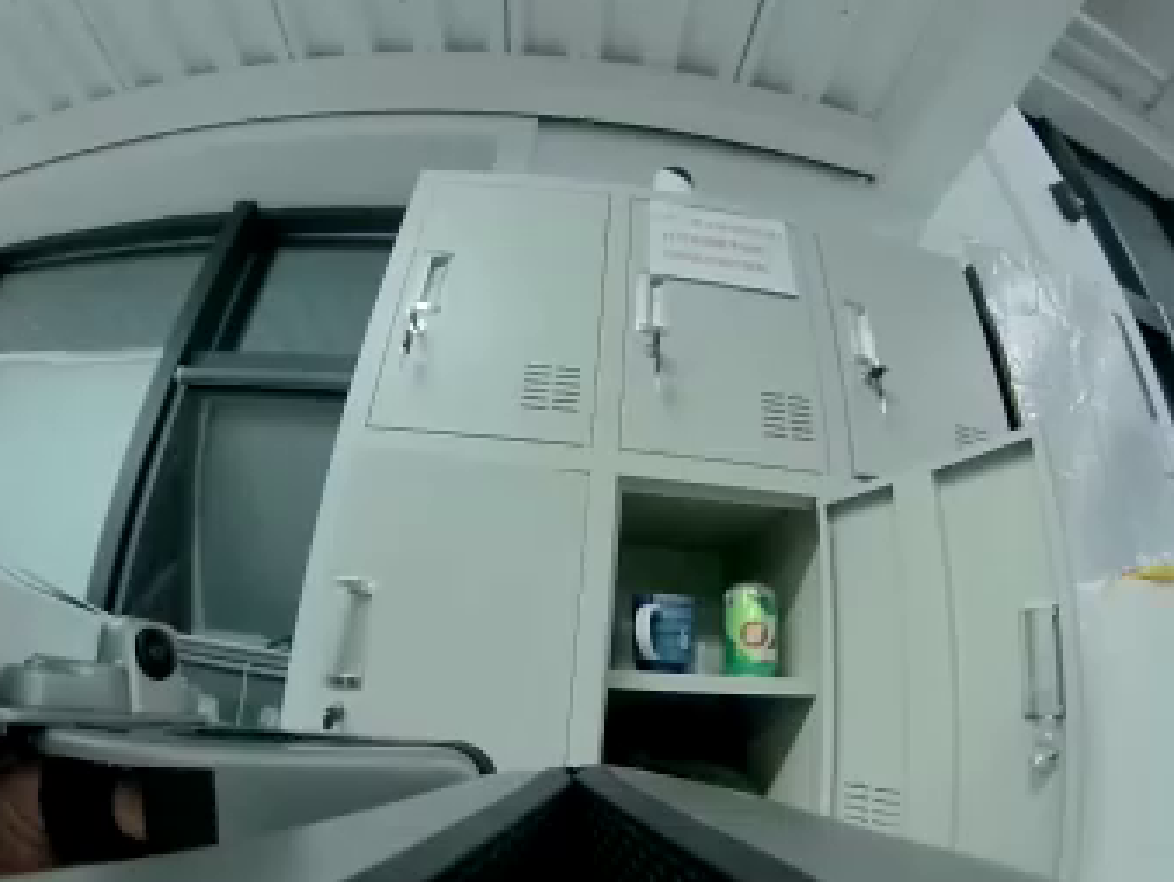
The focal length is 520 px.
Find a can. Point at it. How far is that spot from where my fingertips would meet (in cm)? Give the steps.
Where the fingertips would meet: at (554, 749), depth ~ 10.7 cm
Can: at (751, 609), depth ~ 60.8 cm
Forward = object depth - fingertip depth = 60.8 - 10.7 = 50.1 cm
Right of the fingertips ~ 20.6 cm
Down from the fingertips ~ 7.5 cm
Straight-line distance = sqrt(forward**2 + right**2 + down**2) = sqrt(50.1**2 + 20.6**2 + 7.5**2) = 54.7 cm
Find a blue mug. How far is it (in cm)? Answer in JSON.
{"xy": [658, 616], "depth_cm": 58.8}
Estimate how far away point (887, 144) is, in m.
1.398
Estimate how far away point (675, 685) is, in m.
0.550
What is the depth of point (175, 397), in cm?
131.7
